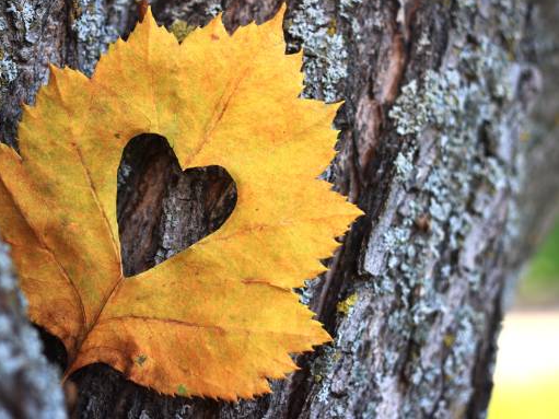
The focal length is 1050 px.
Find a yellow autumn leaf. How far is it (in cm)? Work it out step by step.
Position in the image: (219, 274)
Endpoints: (173, 392), (176, 41)
Size in pixels = sqrt((176 - 173)^2 + (392 - 41)^2) = 351 px
Actual size ≈ 8.9 cm
Depth = focal length * actual size / size in pixels = 1050 * 8.9 / 351 = 26.6 cm
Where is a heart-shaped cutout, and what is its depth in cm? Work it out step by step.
Position in the image: (166, 202)
Endpoints: (128, 276), (188, 169)
Size in pixels = sqrt((188 - 128)^2 + (276 - 169)^2) = 123 px
Actual size ≈ 3.3 cm
Depth = focal length * actual size / size in pixels = 1050 * 3.3 / 123 = 28.2 cm
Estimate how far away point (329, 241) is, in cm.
26.0
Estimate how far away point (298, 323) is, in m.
0.26
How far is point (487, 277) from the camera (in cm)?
32.2
